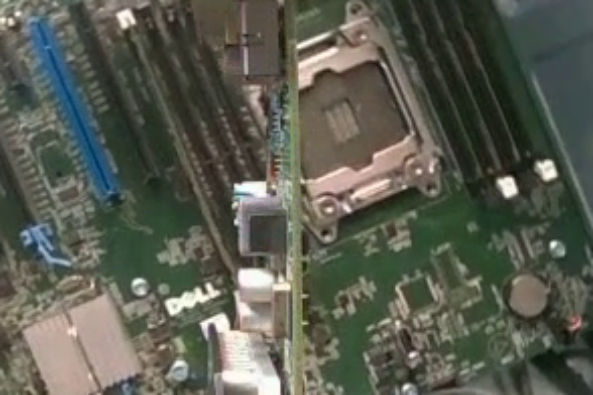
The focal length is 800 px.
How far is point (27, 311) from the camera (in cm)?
38.2
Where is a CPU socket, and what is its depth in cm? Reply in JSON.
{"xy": [372, 150], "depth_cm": 38.2}
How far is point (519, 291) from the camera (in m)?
0.38
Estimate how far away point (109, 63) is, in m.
0.38
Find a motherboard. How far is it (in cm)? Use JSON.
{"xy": [45, 140], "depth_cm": 38.1}
